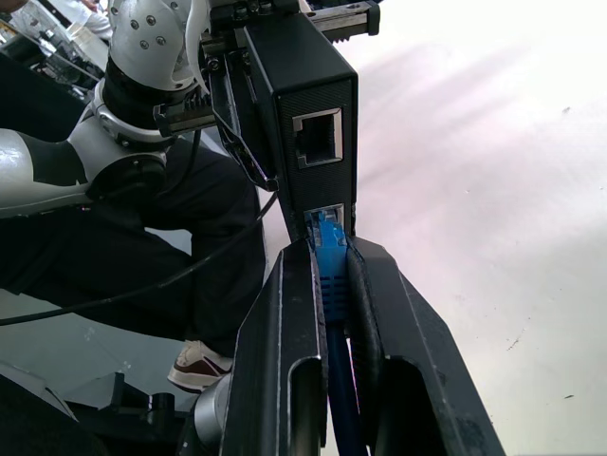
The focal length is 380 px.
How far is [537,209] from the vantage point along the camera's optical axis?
21.3 cm

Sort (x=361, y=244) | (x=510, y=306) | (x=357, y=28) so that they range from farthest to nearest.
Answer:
(x=510, y=306) → (x=357, y=28) → (x=361, y=244)

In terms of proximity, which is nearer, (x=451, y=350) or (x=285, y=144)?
(x=451, y=350)

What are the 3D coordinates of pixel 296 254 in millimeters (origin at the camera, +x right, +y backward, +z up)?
(0, -83, -6)

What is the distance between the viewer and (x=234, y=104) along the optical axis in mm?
114

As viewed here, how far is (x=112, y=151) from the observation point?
274 mm

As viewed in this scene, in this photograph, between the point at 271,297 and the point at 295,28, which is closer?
the point at 271,297

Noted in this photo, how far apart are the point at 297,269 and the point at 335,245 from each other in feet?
0.047

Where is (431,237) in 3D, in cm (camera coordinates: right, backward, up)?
(8.5, -24.1, -0.7)

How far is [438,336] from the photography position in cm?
6.3

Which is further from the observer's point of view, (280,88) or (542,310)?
(542,310)

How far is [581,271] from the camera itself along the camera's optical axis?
18.7cm

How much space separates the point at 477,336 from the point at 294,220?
14.5cm

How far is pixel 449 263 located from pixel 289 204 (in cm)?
15.8

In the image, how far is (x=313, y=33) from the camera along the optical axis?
10.2 cm

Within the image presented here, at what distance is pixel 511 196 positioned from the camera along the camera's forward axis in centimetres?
22.6

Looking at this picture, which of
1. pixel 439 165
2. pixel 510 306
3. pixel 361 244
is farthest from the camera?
pixel 439 165

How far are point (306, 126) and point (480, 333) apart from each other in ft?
0.534

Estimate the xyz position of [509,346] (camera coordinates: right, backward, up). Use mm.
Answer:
(106, -186, -59)

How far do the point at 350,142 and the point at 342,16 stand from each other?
0.068 meters

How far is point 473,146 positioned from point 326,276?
220mm

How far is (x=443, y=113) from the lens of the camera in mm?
292

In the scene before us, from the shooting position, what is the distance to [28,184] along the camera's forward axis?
0.253 metres
